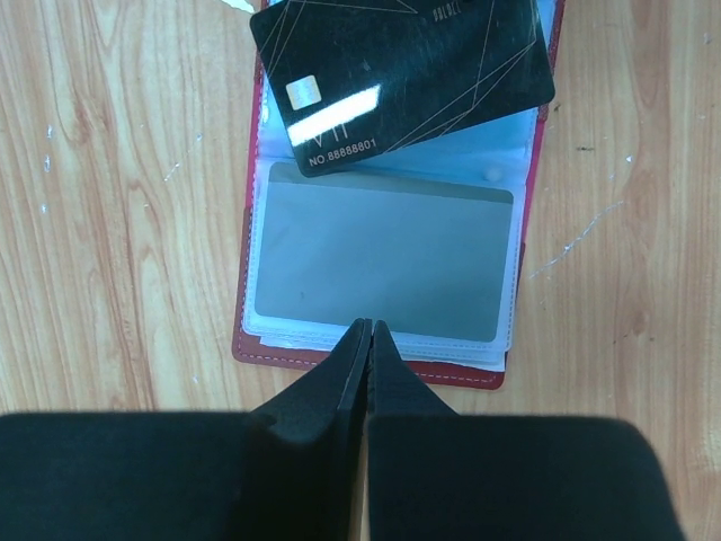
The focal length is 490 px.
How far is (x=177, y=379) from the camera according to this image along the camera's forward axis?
0.19 meters

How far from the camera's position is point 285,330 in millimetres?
173

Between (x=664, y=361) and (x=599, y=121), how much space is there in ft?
0.32

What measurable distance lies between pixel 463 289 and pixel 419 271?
17 mm

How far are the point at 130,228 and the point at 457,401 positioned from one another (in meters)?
0.14

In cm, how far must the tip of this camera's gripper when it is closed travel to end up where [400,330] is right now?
2.5

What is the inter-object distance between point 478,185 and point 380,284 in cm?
4.9

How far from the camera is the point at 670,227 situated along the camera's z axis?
17.7cm

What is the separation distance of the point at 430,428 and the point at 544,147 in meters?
0.17

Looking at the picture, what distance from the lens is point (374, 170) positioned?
16.7 centimetres

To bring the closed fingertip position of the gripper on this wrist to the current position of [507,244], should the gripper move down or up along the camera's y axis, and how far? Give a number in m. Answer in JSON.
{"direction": "up", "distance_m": 0.028}

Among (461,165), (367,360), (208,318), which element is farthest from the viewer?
(208,318)

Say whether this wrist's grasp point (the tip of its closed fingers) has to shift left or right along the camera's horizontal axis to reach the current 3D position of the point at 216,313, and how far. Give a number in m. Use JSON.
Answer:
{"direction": "left", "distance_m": 0.057}

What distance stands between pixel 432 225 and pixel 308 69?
6.5 centimetres

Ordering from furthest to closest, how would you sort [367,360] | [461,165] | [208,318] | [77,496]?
[208,318] > [461,165] > [367,360] > [77,496]

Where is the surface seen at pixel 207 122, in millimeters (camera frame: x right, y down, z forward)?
(-55, -53, 177)

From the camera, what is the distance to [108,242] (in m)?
0.18

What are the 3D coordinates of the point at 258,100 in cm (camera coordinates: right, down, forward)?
(-3.6, -6.0, 17.4)

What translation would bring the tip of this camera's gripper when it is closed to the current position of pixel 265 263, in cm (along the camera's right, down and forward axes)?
(-3.6, -2.1, 2.2)

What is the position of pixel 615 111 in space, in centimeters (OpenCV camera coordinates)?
(9.4, -5.9, 17.1)

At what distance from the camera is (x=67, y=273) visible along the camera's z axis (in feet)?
0.61

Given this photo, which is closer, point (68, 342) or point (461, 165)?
point (461, 165)

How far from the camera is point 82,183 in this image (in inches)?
7.16

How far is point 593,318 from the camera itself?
18.4 centimetres

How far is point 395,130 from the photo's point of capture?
156 millimetres

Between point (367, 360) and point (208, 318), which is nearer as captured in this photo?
point (367, 360)

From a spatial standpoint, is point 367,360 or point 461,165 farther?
point 461,165
